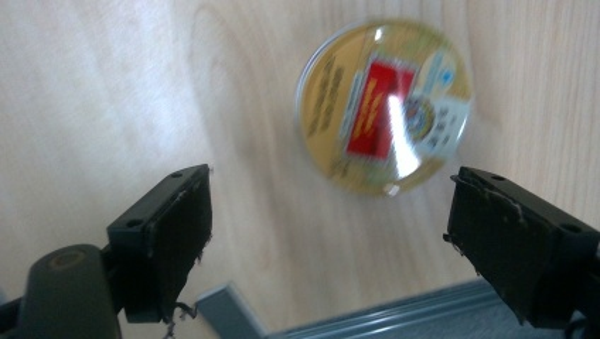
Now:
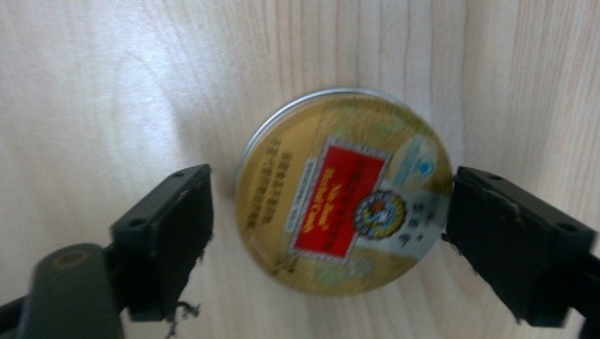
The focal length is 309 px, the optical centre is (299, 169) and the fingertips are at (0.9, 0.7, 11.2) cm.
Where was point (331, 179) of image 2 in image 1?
[374, 89]
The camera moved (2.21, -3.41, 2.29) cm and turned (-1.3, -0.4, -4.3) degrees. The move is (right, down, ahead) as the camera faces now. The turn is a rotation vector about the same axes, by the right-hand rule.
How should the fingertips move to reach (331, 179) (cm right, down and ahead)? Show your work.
Match in image 1: (374, 89)
Lens distortion: small
With the camera's turn undone = (374, 89) rotated by (1.3, 0.4, 4.3) degrees = (383, 87)
Shift in y = 87 - 179 = -92 px
Pixels from centre = 87 - 169 = -82 px
Depth = (focal length · move down - pixels from centre · move ahead) / shift = (309 · (-3.41) - (-82) · 2.29) / (-92) = (-1053.69 - (-187.78)) / (-92) = -865.91 / (-92) = 9.4 cm
Right of the camera = (x - centre x) · depth / focal length = (331 - 299) · 9.4 / 309 = 1.0 cm
Down from the camera = (y - centre y) · depth / focal length = (179 - 169) · 9.4 / 309 = 0.3 cm
Offset = (right, down, depth) - fingertips = (1.0, 0.3, 9.4) - (0.9, 0.7, 11.2) = (0.1, -0.4, -1.8) cm
Is that point where the fingertips would close? yes
